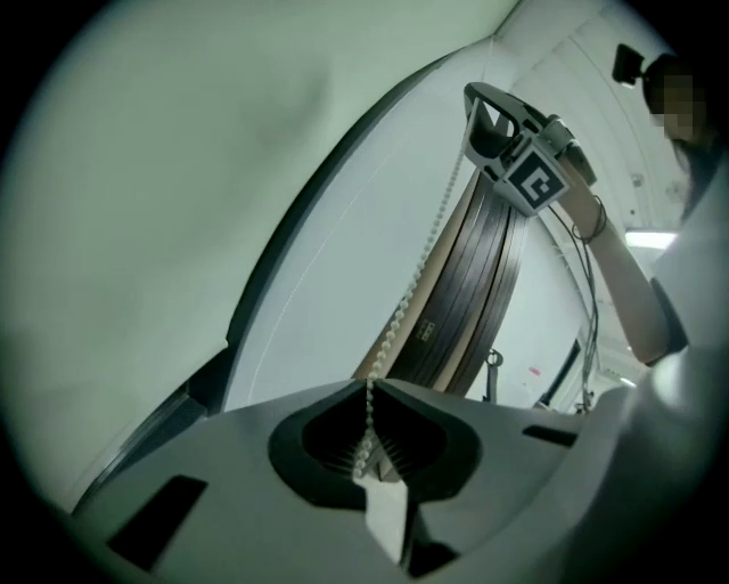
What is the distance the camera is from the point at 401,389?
0.083 metres

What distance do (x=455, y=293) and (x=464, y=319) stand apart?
18.0 cm

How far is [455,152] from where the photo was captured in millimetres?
311

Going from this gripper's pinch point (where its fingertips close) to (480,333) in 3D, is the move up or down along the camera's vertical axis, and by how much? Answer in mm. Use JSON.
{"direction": "down", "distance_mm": 107}

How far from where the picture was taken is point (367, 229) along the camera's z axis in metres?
0.314

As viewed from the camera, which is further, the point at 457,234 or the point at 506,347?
the point at 506,347

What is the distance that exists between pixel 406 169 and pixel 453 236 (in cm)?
20.9

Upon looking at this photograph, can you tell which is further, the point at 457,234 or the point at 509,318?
the point at 509,318

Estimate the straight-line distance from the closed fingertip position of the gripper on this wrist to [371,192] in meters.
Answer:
0.308

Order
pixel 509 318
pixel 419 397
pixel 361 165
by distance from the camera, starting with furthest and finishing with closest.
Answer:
pixel 509 318 → pixel 361 165 → pixel 419 397

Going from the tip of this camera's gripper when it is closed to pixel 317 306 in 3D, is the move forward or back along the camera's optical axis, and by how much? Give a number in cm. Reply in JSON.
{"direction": "forward", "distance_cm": 21.6}

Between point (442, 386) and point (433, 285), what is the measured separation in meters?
0.461

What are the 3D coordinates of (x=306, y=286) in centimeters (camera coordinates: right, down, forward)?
(-11.2, -1.1, 31.3)

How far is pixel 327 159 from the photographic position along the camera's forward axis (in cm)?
26.4

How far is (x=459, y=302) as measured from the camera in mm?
538

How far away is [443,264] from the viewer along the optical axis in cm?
41.9

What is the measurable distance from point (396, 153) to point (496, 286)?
57.3 centimetres

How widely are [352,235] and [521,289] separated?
7.545 feet

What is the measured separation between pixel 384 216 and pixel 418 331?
294mm

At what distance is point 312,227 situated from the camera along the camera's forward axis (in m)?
0.292

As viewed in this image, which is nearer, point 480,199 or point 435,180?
point 435,180

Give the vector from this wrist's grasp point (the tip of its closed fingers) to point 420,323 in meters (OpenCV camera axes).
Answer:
(0.133, 0.026, 0.320)

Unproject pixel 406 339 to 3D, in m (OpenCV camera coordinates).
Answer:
(0.103, 0.121, 0.430)

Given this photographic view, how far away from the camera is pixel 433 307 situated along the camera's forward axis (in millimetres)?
432

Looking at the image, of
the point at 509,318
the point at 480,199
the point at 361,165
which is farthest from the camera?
the point at 509,318

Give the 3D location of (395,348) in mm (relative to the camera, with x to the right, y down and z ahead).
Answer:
(76, 144, 428)

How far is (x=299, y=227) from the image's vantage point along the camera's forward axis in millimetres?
286
